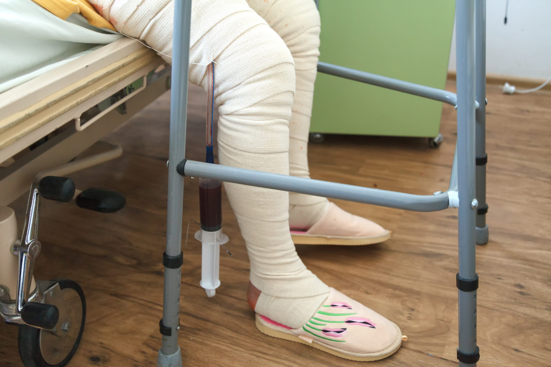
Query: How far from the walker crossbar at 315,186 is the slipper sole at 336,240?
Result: 46.2 centimetres
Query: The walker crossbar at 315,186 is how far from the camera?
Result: 104.5 centimetres
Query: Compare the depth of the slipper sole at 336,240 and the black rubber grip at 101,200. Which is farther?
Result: The slipper sole
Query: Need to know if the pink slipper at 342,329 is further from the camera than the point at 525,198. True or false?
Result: False
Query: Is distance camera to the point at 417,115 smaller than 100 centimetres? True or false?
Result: False
